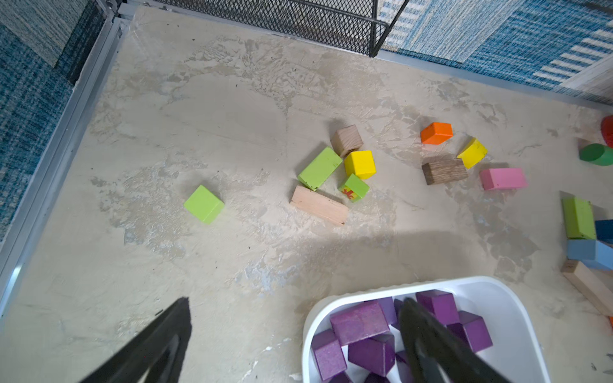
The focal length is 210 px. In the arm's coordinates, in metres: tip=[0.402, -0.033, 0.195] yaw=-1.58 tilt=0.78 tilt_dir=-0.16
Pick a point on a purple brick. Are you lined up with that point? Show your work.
Purple brick: at (330, 363)
Spot straight below the gripper: (276, 275)
Gap right in the image ≈ 0.058 m
Gap up in the image ≈ -0.078 m
Image right, in the arm's axes = (cos(yaw), sin(yaw)) = (cos(-1.58), sin(-1.58)) = (-0.009, -1.000)
Image up, in the arm's axes = (-sin(yaw), cos(yaw)) = (1.000, -0.009)
Move = gap right × image right + gap up × image up = 0.058 × (-0.009, -1.000) + (-0.078) × (1.000, -0.009) = (-0.079, -0.057) m
Target = tip + move = (0.402, -0.033) + (-0.079, -0.057) = (0.323, -0.090) m
Distance to move = √((-0.079)² + (-0.057)²) = 0.097 m
Lined up (within 0.02 m)? 0.097 ≥ 0.02, so no
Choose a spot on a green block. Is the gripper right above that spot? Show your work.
Green block: at (326, 161)
Spot straight below the gripper: (276, 275)
Gap right in the image ≈ 0.065 m
Gap up in the image ≈ 0.138 m
Image right, in the arm's axes = (cos(yaw), sin(yaw)) = (cos(-1.58), sin(-1.58)) = (-0.009, -1.000)
Image up, in the arm's axes = (-sin(yaw), cos(yaw)) = (1.000, -0.009)
Move = gap right × image right + gap up × image up = 0.065 × (-0.009, -1.000) + 0.138 × (1.000, -0.009) = (0.137, -0.066) m
Target = tip + move = (0.402, -0.033) + (0.137, -0.066) = (0.539, -0.099) m
Distance to move = √(0.137² + (-0.066)²) = 0.152 m
Lined up (within 0.02 m)? 0.152 ≥ 0.02, so no
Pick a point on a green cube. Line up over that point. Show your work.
Green cube: at (354, 188)
Spot straight below the gripper: (276, 275)
Gap right in the image ≈ 0.096 m
Gap up in the image ≈ 0.099 m
Image right, in the arm's axes = (cos(yaw), sin(yaw)) = (cos(-1.58), sin(-1.58)) = (-0.009, -1.000)
Image up, in the arm's axes = (-sin(yaw), cos(yaw)) = (1.000, -0.009)
Move = gap right × image right + gap up × image up = 0.096 × (-0.009, -1.000) + 0.099 × (1.000, -0.009) = (0.098, -0.097) m
Target = tip + move = (0.402, -0.033) + (0.098, -0.097) = (0.500, -0.130) m
Distance to move = √(0.098² + (-0.097)²) = 0.138 m
Lined up before the move (within 0.02 m)? 0.138 ≥ 0.02, so no
